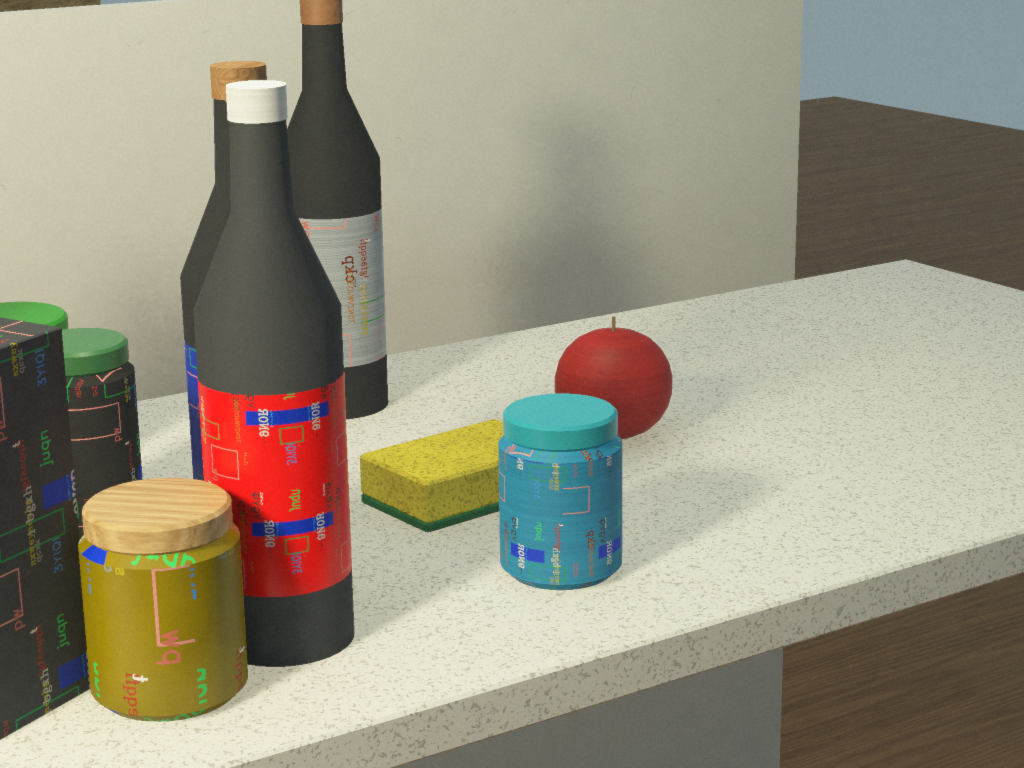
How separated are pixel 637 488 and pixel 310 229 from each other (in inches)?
12.07

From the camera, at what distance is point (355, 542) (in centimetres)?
118.7

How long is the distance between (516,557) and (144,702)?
9.84 inches

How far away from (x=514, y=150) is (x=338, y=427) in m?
0.84

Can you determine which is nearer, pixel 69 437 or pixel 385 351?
pixel 69 437

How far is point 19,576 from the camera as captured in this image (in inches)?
36.99

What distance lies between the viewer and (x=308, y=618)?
1.02 m

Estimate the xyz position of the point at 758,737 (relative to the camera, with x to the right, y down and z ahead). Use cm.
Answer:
(27.7, 39.7, 217.5)

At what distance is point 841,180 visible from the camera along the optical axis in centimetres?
575.5

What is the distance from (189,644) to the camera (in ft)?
3.11

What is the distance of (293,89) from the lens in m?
1.67

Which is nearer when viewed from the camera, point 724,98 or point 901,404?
point 901,404

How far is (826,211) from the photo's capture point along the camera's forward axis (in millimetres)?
5341

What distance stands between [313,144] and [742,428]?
366 mm

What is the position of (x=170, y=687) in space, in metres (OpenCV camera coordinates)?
(-0.168, 0.149, 0.950)

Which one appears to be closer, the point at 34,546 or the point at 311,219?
the point at 34,546

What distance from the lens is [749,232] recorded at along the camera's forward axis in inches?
78.25
